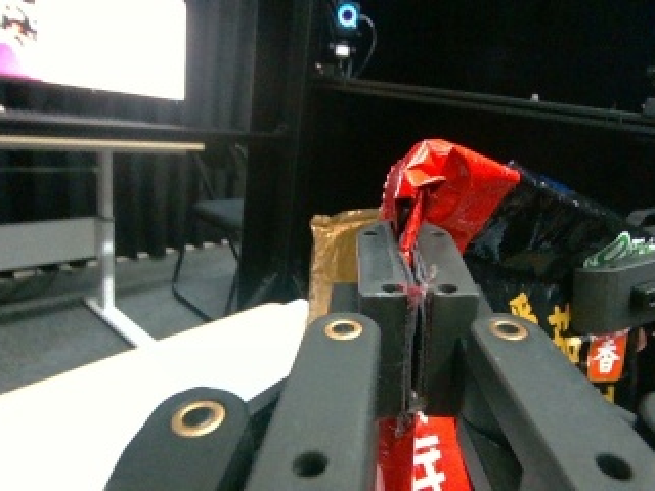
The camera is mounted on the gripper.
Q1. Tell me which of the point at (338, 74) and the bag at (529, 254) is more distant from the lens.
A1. point at (338, 74)

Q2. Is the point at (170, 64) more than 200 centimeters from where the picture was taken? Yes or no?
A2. no

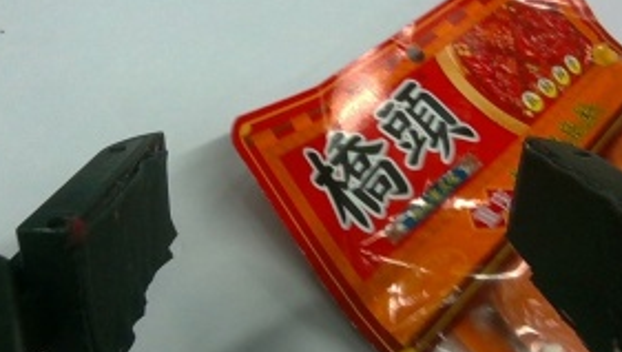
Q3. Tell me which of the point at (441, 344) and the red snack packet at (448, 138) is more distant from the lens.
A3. red snack packet at (448, 138)

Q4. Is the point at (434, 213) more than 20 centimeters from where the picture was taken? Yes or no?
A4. no

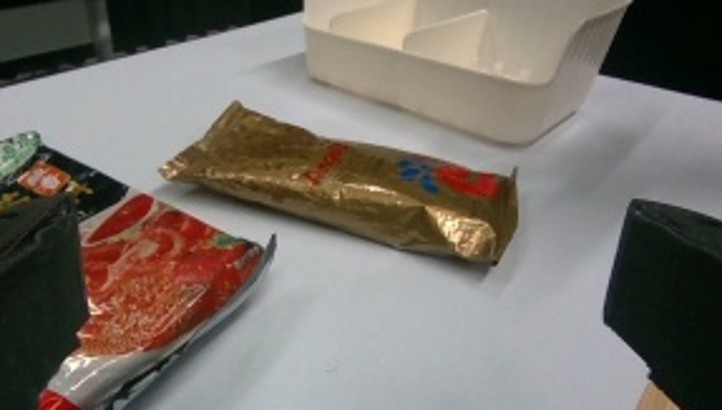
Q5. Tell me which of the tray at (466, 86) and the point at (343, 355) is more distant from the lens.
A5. tray at (466, 86)

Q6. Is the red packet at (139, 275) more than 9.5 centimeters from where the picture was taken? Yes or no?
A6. yes

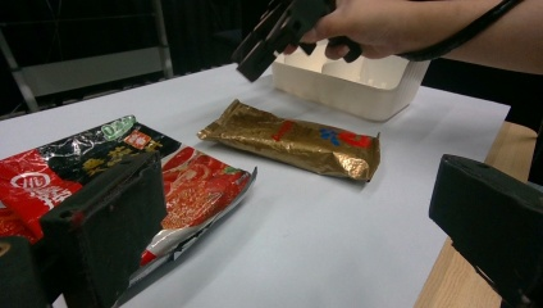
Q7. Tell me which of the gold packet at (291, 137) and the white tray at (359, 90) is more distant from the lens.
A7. white tray

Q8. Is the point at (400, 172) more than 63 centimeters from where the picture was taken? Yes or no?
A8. no

